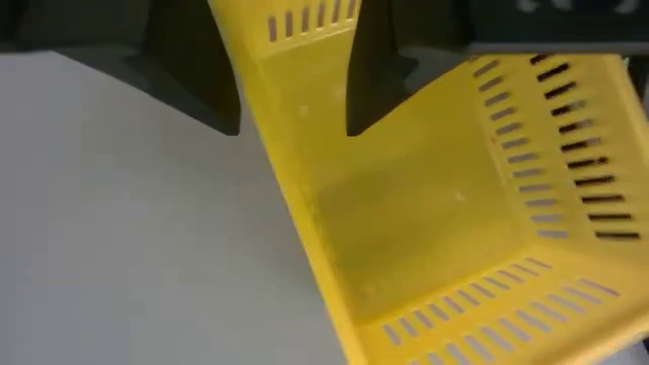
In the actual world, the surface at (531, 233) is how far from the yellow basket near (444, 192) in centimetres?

4.4cm

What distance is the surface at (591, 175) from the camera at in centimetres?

11.7cm

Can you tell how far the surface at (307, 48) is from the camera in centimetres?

15.9cm

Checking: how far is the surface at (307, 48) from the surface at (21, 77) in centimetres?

14.2cm

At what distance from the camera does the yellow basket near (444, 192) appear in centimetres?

15.4cm

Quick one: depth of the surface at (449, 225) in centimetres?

15.2cm

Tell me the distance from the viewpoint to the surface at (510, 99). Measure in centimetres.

14.1cm

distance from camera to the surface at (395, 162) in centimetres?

15.3cm

